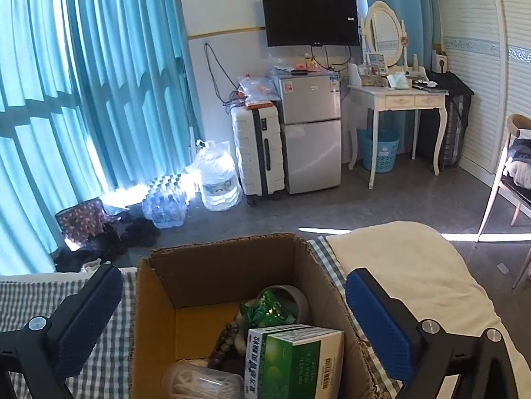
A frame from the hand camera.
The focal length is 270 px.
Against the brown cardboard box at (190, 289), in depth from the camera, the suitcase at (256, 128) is farther.
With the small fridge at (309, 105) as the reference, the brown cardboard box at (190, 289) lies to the left in the picture.
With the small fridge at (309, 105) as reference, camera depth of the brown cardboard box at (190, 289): closer.
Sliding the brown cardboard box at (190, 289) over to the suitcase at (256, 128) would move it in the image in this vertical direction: up.
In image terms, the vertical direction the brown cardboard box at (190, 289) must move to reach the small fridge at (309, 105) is up.
